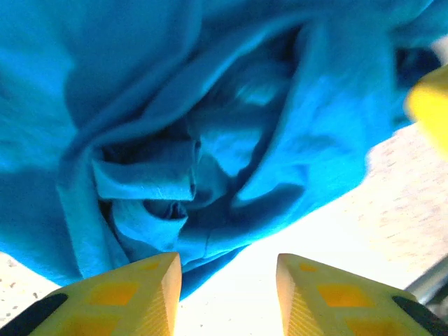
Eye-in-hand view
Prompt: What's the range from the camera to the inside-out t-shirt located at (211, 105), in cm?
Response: 13.4 centimetres.

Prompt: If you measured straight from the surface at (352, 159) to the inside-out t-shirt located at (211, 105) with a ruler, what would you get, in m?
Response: 0.078 metres.

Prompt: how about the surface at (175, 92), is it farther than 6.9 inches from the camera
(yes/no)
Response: No.

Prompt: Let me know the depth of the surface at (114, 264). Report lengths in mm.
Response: 140 millimetres.

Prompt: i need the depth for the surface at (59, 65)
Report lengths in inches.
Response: 5.8 inches.

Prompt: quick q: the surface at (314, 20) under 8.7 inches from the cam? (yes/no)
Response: Yes.

